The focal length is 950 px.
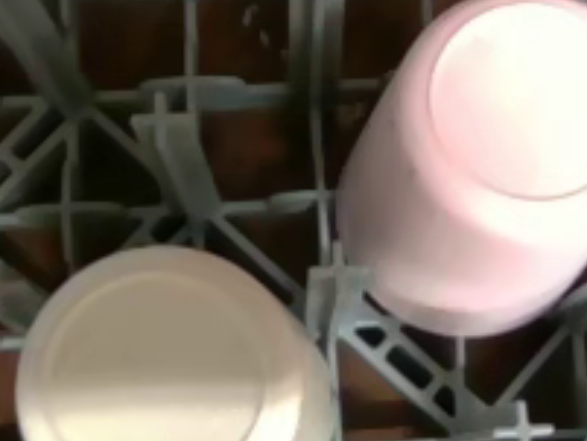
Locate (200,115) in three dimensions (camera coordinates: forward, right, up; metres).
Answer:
(0.314, -0.030, 0.033)

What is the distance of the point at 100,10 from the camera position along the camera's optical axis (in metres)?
0.321

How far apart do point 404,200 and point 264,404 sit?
60mm

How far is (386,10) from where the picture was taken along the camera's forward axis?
1.050 ft

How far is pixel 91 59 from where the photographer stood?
0.317 m

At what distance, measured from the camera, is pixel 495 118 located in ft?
0.667

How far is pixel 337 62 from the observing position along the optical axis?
284 millimetres

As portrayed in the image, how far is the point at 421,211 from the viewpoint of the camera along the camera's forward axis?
0.213 m

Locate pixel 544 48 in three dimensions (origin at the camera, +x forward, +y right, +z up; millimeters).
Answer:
(207, 55, 37)

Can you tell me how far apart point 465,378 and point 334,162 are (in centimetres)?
8.0

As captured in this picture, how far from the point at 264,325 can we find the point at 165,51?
0.502 ft

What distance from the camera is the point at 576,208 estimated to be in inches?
7.84

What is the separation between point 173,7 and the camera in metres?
0.322

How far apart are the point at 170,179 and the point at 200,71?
0.072m

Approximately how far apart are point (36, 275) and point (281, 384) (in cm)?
13.8

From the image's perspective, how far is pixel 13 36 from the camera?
25.0 centimetres

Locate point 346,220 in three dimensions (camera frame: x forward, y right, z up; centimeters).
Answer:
(26.9, 1.5, 0.0)
